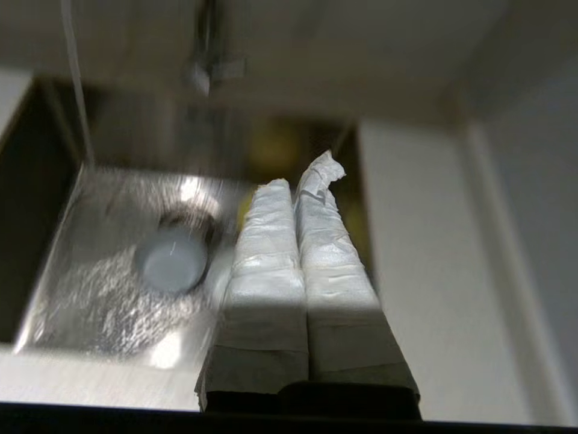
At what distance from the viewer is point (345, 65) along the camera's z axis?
0.67 meters

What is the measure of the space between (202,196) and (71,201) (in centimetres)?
24.8

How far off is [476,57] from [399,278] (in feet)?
1.32

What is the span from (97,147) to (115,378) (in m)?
0.48

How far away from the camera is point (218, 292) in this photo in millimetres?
666

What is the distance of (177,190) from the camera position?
29.68 inches

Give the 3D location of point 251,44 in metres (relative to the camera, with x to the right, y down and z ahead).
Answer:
(-0.062, -0.282, 0.633)

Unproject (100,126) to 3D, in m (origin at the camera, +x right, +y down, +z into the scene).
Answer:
(-0.337, -0.162, 0.664)

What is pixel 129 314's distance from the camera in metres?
0.62

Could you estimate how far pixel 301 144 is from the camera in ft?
2.31

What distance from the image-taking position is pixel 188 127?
0.67 meters

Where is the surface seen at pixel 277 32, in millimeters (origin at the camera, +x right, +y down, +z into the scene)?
(-20, -294, 621)

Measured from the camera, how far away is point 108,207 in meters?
0.71

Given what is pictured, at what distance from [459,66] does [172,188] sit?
554 millimetres

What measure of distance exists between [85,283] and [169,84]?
0.36 meters

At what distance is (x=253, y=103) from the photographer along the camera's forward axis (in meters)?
0.62

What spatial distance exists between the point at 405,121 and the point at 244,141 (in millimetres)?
273

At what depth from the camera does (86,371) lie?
386mm
